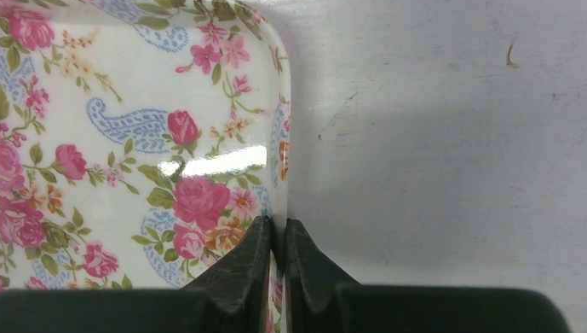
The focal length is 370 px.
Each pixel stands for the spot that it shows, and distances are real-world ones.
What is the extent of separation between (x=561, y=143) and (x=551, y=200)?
21mm

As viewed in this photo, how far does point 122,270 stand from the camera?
0.563 feet

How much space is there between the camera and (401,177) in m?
0.14

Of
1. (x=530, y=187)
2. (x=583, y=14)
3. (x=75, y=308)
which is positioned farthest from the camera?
(x=530, y=187)

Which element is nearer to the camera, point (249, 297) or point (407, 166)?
point (249, 297)

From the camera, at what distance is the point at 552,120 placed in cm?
12.3

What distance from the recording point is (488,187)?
0.13 m

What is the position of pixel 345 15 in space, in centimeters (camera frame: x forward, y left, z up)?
(12.1, -1.7, 4.8)

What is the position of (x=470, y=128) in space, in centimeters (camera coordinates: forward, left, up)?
(12.7, -6.0, 1.3)

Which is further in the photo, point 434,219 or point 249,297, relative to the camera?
point 434,219

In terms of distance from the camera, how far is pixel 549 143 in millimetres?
125

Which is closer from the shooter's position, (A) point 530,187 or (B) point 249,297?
(B) point 249,297

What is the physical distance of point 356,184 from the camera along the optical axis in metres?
0.14

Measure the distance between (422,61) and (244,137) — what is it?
0.220 ft

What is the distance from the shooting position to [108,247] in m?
0.17

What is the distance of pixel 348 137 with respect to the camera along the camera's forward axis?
135 millimetres

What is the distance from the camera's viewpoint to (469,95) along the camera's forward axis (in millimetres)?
124

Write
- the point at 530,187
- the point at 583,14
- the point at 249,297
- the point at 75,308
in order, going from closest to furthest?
the point at 75,308
the point at 249,297
the point at 583,14
the point at 530,187

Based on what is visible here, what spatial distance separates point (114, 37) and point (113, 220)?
0.255ft

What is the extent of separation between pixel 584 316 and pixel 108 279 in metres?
0.21

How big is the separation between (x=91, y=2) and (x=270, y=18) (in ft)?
0.21

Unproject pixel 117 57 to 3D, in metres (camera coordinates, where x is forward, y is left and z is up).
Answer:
(0.136, 0.065, 0.040)

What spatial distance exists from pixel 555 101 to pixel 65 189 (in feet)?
0.63
